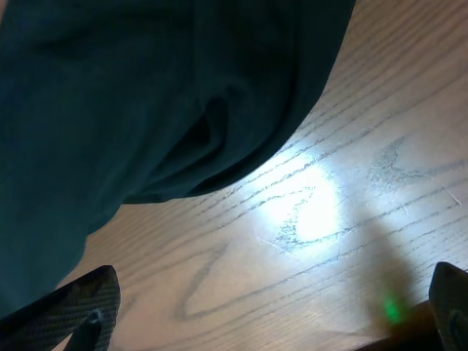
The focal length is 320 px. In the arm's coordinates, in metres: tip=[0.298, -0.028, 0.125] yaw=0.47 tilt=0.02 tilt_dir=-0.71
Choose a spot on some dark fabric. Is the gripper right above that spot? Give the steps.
Dark fabric: at (145, 96)
Where the gripper would land: (271, 140)
Offset right in the picture ~ -0.080 m
Offset up in the picture ~ 0.030 m
Picture right, in the arm's axes = (cos(yaw), sin(yaw)) = (cos(0.47), sin(0.47)) = (0.892, 0.453)
Picture up, in the arm's axes = (-sin(yaw), cos(yaw)) = (-0.453, 0.892)
Move = offset right * picture right + offset up * picture up = -0.080 * (0.892, 0.453) + 0.030 * (-0.453, 0.892) = (-0.085, -0.009) m
Target = tip + move = (0.298, -0.028) + (-0.085, -0.009) = (0.213, -0.037) m
Length of the move = sqrt((-0.085)**2 + (-0.009)**2) = 0.085 m
Lined up (within 0.02 m)? 0.085 >= 0.02, so no
